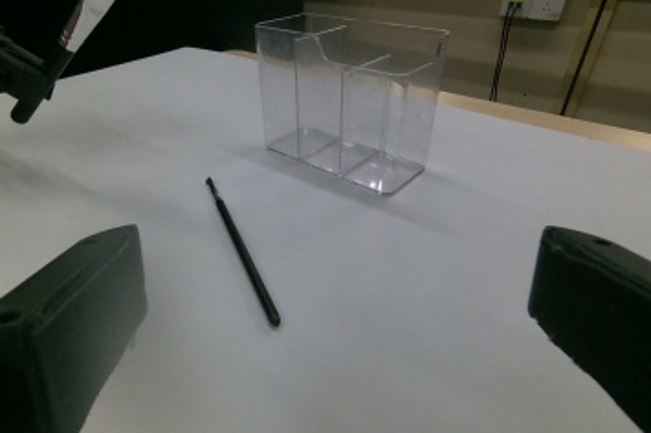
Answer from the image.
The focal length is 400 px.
* **the organizer breadth (centimeters):** 13.1
* **the organizer distance from lens (centimeters):** 24.9
